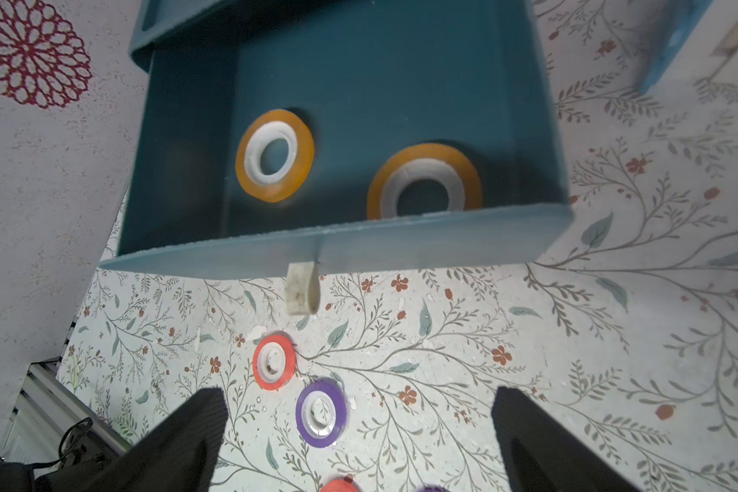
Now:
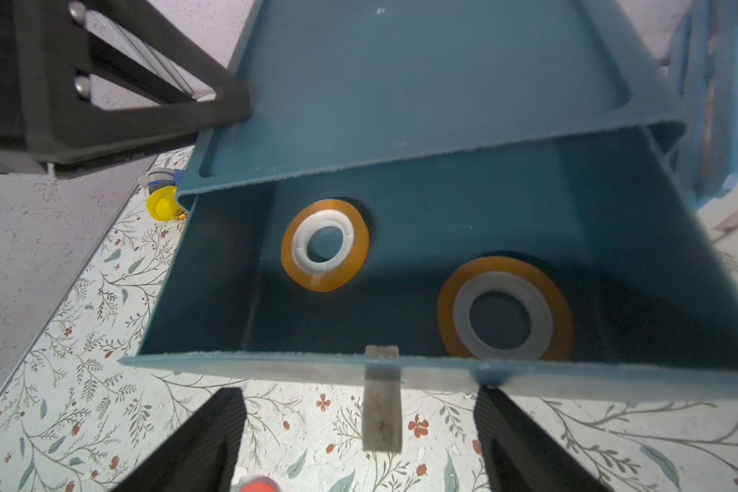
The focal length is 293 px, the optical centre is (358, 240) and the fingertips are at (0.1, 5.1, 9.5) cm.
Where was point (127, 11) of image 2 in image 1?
out of view
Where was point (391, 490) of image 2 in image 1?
[377, 331]
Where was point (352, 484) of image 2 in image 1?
[346, 330]
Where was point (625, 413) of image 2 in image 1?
[587, 253]
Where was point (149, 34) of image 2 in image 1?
out of view
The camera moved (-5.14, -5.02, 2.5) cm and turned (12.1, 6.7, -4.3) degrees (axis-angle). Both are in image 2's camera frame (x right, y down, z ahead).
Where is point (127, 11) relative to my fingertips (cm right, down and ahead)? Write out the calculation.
Same point in image 1: out of view, so can't triangulate
Depth by eye ≈ 10.2 cm
Right of the camera ≈ -8.1 cm
Down from the camera ≈ -7.4 cm
From the fingertips = (right, down, depth) - fingertips = (-8.1, -7.4, 10.2) - (0.1, 5.1, 9.5) = (-8.2, -12.5, 0.7) cm
Between the fingers? no
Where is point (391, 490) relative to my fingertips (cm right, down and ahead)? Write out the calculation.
Same point in image 1: (377, 331)
Lens distortion: small, but non-square pixels can throw off triangulation
Depth by eye ≈ 24.7 cm
Right of the camera ≈ 2.8 cm
Down from the camera ≈ 19.7 cm
From the fingertips = (right, down, depth) - fingertips = (2.8, 19.7, 24.7) - (0.1, 5.1, 9.5) = (2.7, 14.6, 15.2) cm
Between the fingers? no
